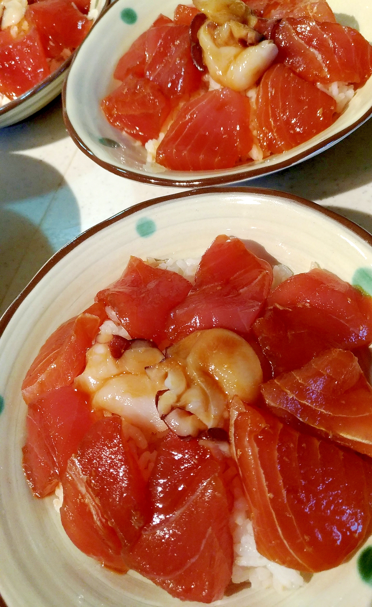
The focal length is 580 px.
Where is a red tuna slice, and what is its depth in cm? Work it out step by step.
Position in the image: (187, 525)
Edges: (183, 440), (189, 600)
Size in the image = √((189 − 183)² + (600 − 440)²) = 160 px
True size ≈ 6.0 cm
Distance from the camera = focal length × true size / size in the image = 580 × 6.0 / 160 = 21.8 cm
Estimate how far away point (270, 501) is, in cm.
20.5
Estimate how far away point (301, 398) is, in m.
0.21
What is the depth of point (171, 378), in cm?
22.8
